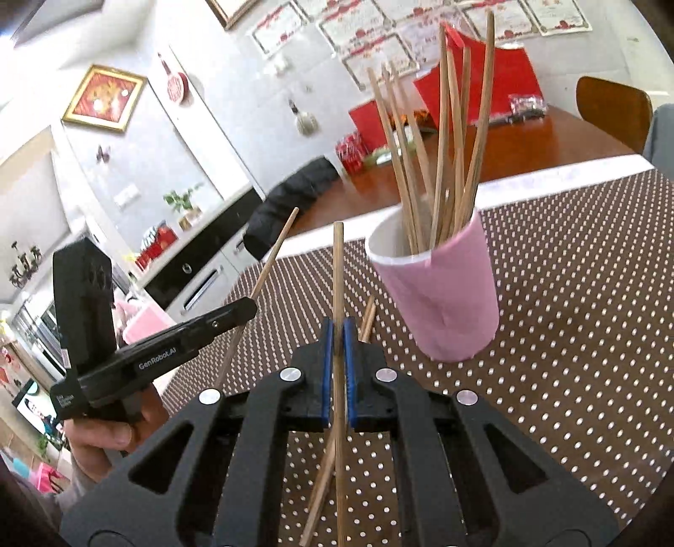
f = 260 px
Estimate depth: the spot at (432, 118). Reply in plain English.
Answer: Looks like 28.9 in.
Estimate depth: the spot at (319, 321). Reply in plain English.
Answer: Looks like 12.1 in.
Estimate depth: the spot at (151, 142). Reply in plain English.
Answer: Looks like 47.7 in.
Estimate depth: the spot at (264, 42). Reply in plain English.
Answer: Looks like 33.5 in.
Estimate depth: the spot at (199, 107). Reply in plain English.
Answer: Looks like 46.6 in.
Estimate depth: the spot at (171, 149). Reply in plain English.
Answer: Looks like 52.3 in.
From this vantage point, how far off is the spot at (273, 402)? Reply in plain English.
Answer: About 2.6 in.
Distance of the spot at (432, 118) relative to the spot at (199, 107)? Reply in plain English.
Answer: Around 51.0 in, point to point.
